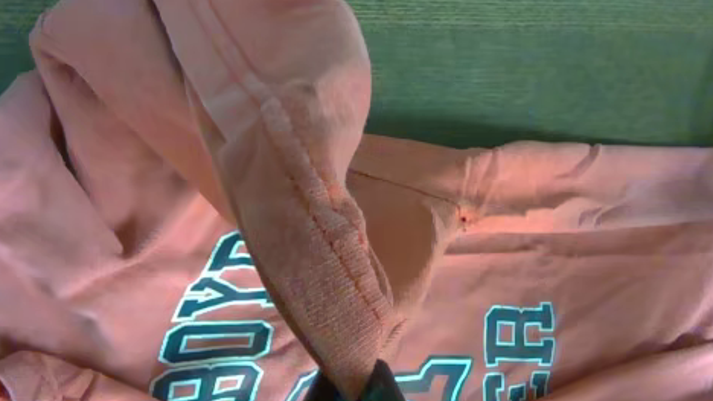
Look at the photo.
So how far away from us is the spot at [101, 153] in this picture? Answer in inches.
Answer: Close to 7 in.
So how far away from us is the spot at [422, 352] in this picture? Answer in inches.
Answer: Close to 10 in.
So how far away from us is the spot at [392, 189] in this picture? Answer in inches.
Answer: Close to 10 in.
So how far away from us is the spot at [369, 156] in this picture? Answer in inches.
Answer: Close to 10 in.
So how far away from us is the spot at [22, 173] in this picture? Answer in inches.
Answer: Close to 7 in.
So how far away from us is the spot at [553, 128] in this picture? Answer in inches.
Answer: Close to 12 in.
